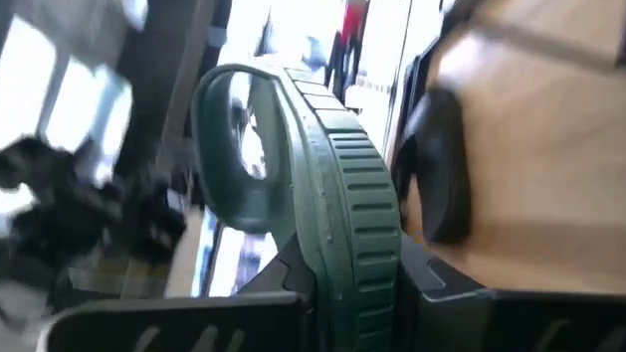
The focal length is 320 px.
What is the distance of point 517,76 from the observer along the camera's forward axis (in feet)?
1.17

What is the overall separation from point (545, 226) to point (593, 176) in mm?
56

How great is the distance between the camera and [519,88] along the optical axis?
34.9cm

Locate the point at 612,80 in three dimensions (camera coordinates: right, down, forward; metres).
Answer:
(0.228, -0.073, 0.240)

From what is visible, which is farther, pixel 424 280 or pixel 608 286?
pixel 608 286

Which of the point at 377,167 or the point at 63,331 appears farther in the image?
the point at 377,167

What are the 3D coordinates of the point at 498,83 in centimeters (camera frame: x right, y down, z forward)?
(22.7, -11.4, 38.9)

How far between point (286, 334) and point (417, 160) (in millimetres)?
471

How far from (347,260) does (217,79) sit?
0.12m

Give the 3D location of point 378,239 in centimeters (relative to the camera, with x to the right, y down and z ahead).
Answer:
(1.5, 1.4, 7.3)

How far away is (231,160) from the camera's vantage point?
0.18 meters

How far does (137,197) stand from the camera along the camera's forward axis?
337mm

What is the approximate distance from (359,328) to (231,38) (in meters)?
3.89

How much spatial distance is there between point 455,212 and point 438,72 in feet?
1.05

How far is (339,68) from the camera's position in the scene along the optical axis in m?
2.66

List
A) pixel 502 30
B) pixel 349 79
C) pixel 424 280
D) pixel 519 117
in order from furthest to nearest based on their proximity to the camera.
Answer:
1. pixel 349 79
2. pixel 502 30
3. pixel 519 117
4. pixel 424 280

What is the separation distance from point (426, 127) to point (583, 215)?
0.751ft

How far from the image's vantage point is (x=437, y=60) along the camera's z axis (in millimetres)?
603

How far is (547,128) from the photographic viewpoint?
29.4 cm

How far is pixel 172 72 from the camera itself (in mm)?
3193

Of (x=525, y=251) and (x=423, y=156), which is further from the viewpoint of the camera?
(x=423, y=156)

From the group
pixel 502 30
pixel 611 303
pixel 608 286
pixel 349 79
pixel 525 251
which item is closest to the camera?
pixel 611 303

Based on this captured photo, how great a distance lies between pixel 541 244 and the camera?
0.28m
